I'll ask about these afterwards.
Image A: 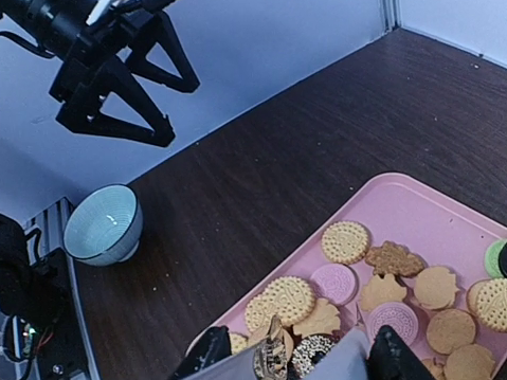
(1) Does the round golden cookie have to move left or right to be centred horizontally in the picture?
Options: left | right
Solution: left
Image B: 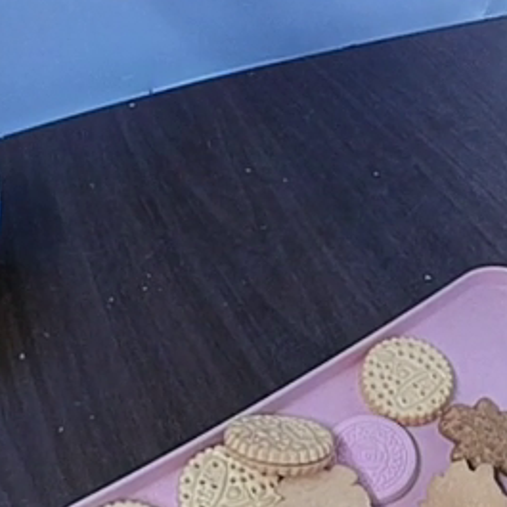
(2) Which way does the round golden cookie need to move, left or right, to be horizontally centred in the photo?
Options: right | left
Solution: left
